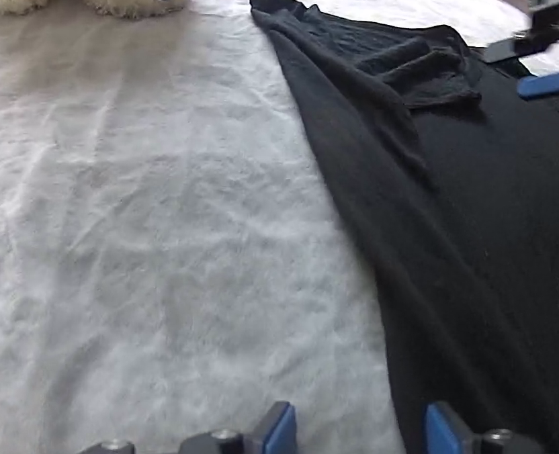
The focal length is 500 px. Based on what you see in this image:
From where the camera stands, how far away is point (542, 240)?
0.853 feet

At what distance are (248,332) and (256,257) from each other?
1.56 inches

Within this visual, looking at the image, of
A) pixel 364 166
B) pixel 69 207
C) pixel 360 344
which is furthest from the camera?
pixel 364 166

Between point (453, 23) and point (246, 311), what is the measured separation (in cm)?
51.0

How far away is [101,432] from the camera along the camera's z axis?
0.147 metres

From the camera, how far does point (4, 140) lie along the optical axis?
0.249m

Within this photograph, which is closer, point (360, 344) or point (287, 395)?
point (287, 395)

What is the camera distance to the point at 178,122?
283 millimetres

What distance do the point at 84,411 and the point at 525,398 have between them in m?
0.167

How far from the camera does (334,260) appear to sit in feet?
0.730

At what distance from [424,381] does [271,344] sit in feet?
0.195

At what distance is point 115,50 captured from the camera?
0.342 m

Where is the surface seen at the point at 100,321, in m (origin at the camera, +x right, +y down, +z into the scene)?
(-0.068, 0.033, 0.179)

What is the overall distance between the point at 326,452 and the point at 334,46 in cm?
32.2

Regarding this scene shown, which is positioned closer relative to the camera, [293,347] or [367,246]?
[293,347]

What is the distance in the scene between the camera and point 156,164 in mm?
251

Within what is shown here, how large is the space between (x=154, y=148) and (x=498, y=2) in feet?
2.382

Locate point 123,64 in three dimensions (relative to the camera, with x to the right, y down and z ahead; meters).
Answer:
(-0.110, -0.114, 0.327)

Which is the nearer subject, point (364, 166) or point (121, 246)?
point (121, 246)

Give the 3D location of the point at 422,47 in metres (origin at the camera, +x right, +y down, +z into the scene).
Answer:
(0.123, -0.166, 0.425)

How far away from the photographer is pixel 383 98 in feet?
1.063

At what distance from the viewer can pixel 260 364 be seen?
0.179 metres

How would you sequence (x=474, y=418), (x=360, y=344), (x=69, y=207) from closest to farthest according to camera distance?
(x=474, y=418) → (x=360, y=344) → (x=69, y=207)
